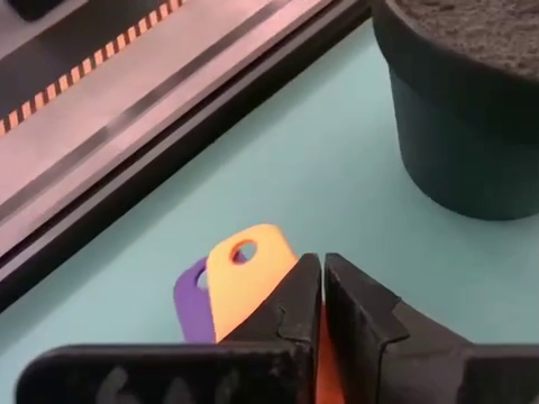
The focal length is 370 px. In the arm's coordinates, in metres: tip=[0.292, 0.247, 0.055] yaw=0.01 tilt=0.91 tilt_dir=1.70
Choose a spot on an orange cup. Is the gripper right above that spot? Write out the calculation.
Orange cup: pixel (245, 278)
Spot straight below the gripper: (333, 316)
Gap right in the image ≈ -0.025 m
Gap up in the image ≈ 0.000 m
Image right, in the arm's axes = (cos(yaw), sin(yaw)) = (cos(0.01), sin(0.01)) = (1.000, 0.010)
Image up, in the arm's axes = (-sin(yaw), cos(yaw)) = (-0.010, 1.000)
Move = gap right * image right + gap up * image up = -0.025 * (1.000, 0.010) + 0.000 * (-0.010, 1.000) = (-0.025, 0.000) m
Goal = tip + move = (0.292, 0.247) + (-0.025, 0.000) = (0.267, 0.247) m
Length of the move = sqrt((-0.025)^2 + 0.000^2) = 0.025 m
Lined up (within 0.02 m)? 0.025 >= 0.02, so no
